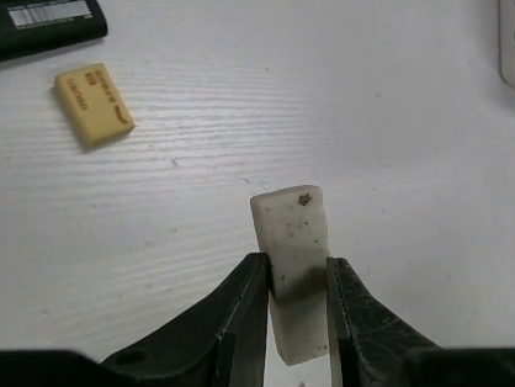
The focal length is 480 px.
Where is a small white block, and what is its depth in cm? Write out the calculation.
Location: (290, 217)
Edge pixels: (284, 189), (315, 357)
Size in pixels = sqrt((315 - 284)^2 + (357 - 189)^2) = 171 px
Physical size: about 5.4 cm
Depth = focal length * physical size / size in pixels = 480 * 5.4 / 171 = 15.2 cm
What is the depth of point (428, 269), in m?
0.32
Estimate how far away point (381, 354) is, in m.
0.07
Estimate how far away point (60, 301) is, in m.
0.21
